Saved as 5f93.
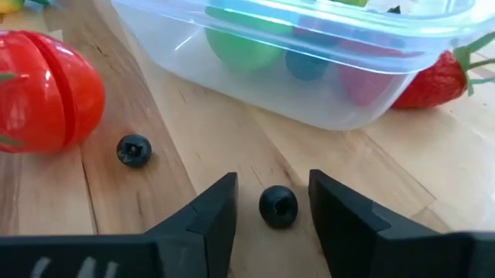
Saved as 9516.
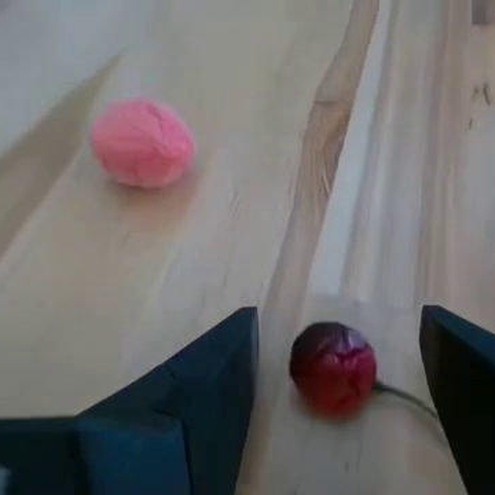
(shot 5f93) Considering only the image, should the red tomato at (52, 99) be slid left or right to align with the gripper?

right

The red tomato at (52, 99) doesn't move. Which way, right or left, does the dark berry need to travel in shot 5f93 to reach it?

left

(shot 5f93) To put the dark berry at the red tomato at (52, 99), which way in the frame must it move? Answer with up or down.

up

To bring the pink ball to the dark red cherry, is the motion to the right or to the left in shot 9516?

right

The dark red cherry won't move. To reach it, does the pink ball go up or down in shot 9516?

down

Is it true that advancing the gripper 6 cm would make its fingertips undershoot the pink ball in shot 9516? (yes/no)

no

